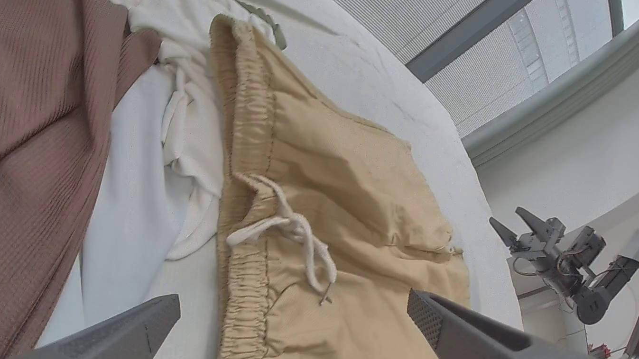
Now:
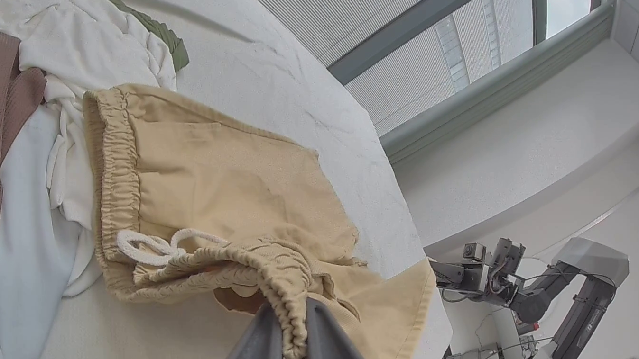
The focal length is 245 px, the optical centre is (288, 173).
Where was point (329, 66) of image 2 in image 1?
[406, 63]
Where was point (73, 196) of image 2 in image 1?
[191, 152]
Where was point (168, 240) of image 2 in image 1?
[289, 206]
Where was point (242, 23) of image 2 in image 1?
[325, 17]
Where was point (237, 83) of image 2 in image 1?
[330, 70]
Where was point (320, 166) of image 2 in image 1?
[412, 159]
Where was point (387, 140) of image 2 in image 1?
[469, 142]
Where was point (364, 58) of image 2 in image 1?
[443, 54]
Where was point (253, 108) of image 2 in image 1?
[347, 95]
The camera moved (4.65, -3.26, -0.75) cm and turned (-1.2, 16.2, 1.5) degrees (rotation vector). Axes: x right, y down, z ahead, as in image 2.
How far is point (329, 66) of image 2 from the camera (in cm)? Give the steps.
Match in image 1: (406, 63)
Lens distortion: too large to triangulate
Depth by eye: about 148.3 cm
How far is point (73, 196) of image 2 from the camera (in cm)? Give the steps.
Match in image 1: (191, 152)
Lens distortion: too large to triangulate
Depth by eye: about 14.2 cm
